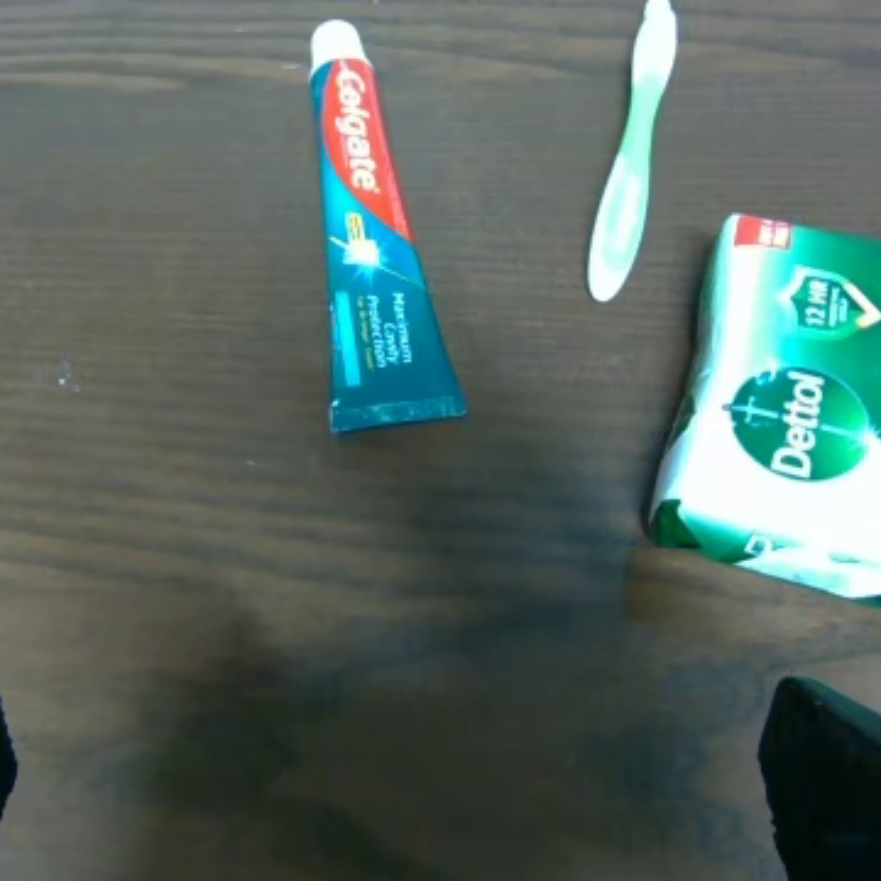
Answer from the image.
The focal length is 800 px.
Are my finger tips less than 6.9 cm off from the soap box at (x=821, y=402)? no
